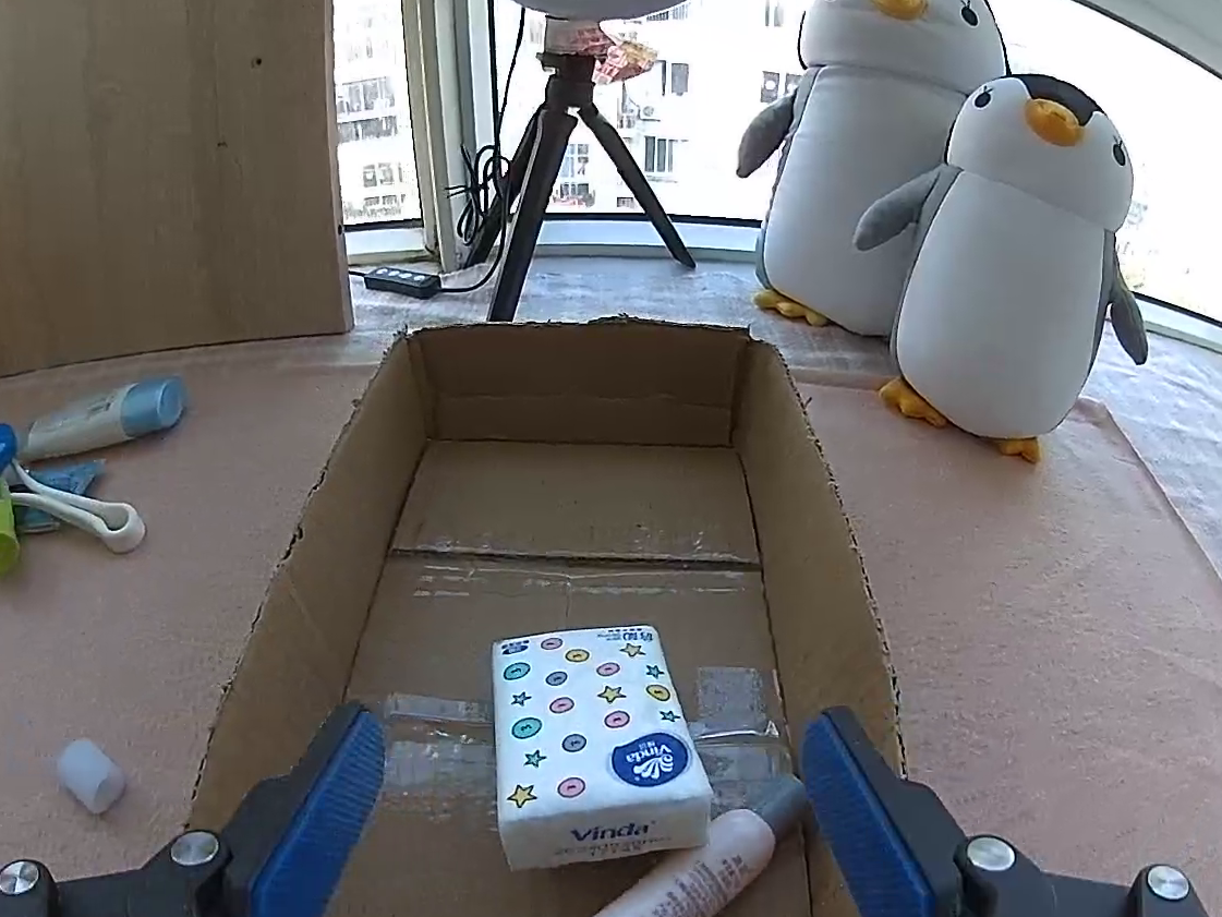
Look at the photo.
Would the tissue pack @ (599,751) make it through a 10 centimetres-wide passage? Yes
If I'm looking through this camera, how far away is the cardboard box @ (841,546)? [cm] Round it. The cardboard box @ (841,546) sits about 20 centimetres away.
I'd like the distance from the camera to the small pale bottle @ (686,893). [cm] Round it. Roughly 16 centimetres.
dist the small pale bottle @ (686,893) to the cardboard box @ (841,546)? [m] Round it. 0.11 metres or so.
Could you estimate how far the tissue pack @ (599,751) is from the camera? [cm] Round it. It's roughly 17 centimetres from the lens.
